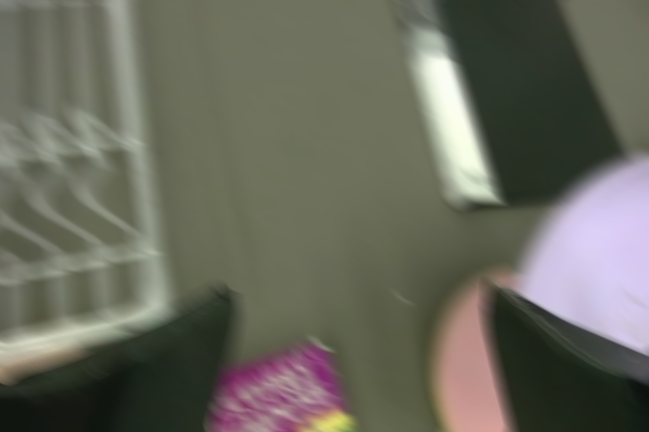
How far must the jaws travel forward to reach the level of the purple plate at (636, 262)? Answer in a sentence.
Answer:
The purple plate at (636, 262) lies ahead of the gripper tips, along the gripper axis, by 2.5 inches.
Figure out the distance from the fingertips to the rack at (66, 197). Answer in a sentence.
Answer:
The straight-line distance between the gripper tips and the rack at (66, 197) is 13.7 inches.
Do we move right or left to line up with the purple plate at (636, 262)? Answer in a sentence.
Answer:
To reach the purple plate at (636, 262), the hand has to go right.
